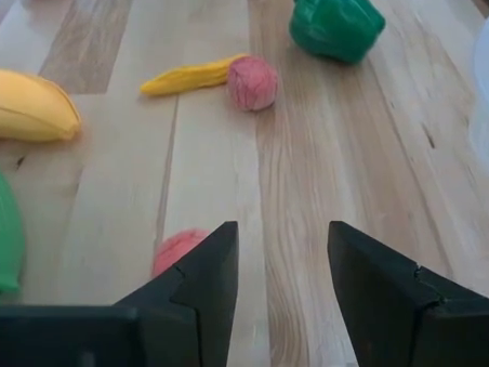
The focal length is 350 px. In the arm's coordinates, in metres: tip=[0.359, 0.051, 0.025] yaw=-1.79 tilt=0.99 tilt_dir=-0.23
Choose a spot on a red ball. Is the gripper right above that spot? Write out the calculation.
Red ball: at (252, 83)
Going straight down, the gripper lands at: (275, 282)
Offset right in the picture: about -0.010 m
Offset up in the picture: about 0.098 m
Picture right, in the arm's axes = (cos(yaw), sin(yaw)) = (cos(-1.79), sin(-1.79)) = (-0.217, -0.976)
Picture up, in the arm's axes = (-sin(yaw), cos(yaw)) = (0.976, -0.217)
Move = offset right * picture right + offset up * picture up = -0.010 * (-0.217, -0.976) + 0.098 * (0.976, -0.217) = (0.098, -0.012) m
Target = tip + move = (0.359, 0.051) + (0.098, -0.012) = (0.457, 0.039) m
Distance to move = sqrt(0.098^2 + (-0.012)^2) = 0.099 m
Lined up (within 0.02 m)? 0.099 >= 0.02, so no
